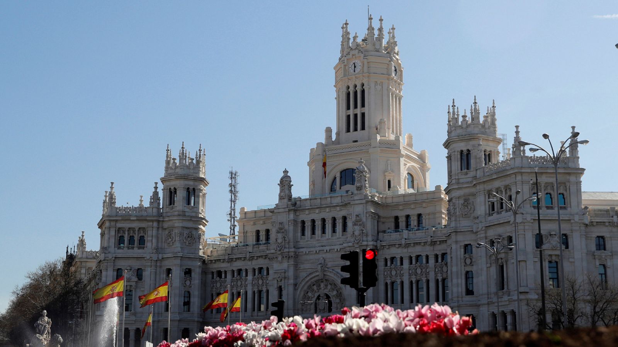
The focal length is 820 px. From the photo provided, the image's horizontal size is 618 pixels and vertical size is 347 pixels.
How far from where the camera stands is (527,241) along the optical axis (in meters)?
77.6

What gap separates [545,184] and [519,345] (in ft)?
222

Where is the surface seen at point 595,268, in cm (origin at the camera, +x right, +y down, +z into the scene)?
(2719, 908, 7781)

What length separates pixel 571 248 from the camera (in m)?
77.6

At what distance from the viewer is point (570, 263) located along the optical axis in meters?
77.2

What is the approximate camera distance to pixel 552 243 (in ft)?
252

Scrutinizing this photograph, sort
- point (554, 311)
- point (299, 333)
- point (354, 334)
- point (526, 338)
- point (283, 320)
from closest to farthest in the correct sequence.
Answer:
point (526, 338), point (354, 334), point (299, 333), point (283, 320), point (554, 311)

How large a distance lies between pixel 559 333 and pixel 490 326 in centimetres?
6737

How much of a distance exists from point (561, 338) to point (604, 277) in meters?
68.6

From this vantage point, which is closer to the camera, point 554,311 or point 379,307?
point 379,307

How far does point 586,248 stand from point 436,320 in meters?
63.2

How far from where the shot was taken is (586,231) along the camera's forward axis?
78500 mm

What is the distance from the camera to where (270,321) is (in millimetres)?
27797

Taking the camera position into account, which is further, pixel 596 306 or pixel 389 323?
pixel 596 306

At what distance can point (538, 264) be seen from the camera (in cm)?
7694

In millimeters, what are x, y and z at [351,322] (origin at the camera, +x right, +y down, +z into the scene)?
(1011, 3535, 19406)

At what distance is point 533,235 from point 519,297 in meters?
7.65

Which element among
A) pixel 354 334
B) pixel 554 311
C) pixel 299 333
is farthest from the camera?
pixel 554 311

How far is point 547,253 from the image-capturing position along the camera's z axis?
76625 mm

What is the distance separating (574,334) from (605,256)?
6841 cm

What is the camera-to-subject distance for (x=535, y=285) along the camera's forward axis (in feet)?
249

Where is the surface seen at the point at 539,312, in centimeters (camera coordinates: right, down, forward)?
(2077, 1253, 7375)

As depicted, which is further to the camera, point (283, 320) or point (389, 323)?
point (283, 320)
